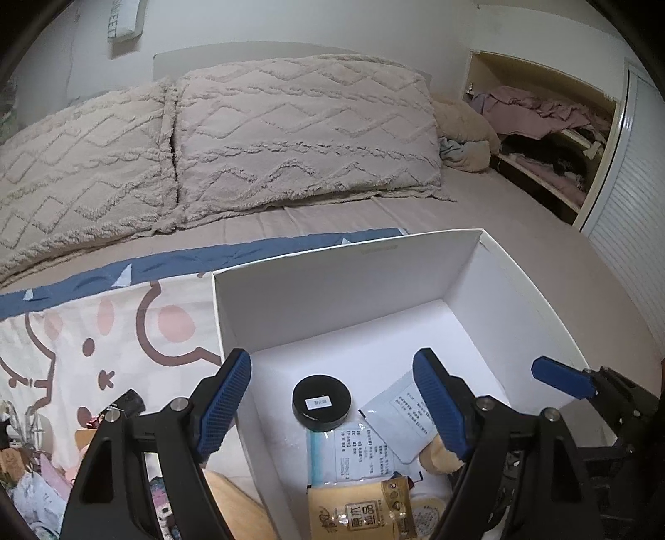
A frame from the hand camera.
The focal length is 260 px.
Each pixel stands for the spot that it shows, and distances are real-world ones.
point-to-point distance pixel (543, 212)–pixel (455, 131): 44.8cm
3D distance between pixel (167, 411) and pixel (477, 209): 72.5cm
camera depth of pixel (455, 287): 28.7cm
